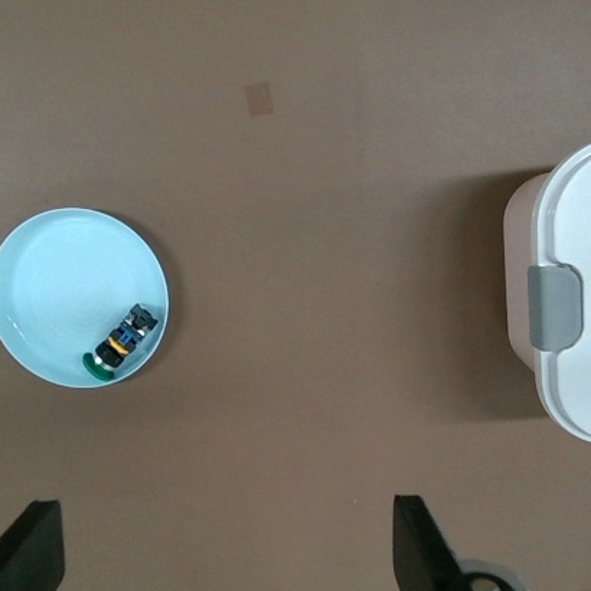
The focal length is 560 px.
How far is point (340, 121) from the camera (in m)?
0.540
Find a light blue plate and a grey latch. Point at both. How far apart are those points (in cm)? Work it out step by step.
Light blue plate: pixel (71, 268), depth ≈ 57.1 cm
Grey latch: pixel (555, 286), depth ≈ 41.0 cm
Gap in the image plane ≈ 41.4 cm
Depth gap = 57.1 - 41.0 = 16.1 cm
Distance = √(gap in the image plane² + depth gap²) = √(41.4² + 16.1²) = 44.4 cm
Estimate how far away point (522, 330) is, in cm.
47.1
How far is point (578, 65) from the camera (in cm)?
52.4
